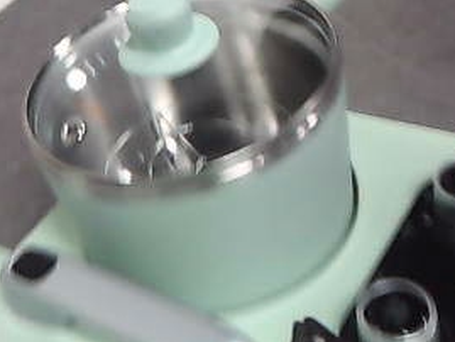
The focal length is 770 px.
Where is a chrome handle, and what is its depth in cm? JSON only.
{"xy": [156, 341], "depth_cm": 29.2}
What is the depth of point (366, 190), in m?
0.405
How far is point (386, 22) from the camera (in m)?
0.610
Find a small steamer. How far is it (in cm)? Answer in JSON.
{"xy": [224, 205], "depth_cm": 32.8}
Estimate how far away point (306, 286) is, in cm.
37.0
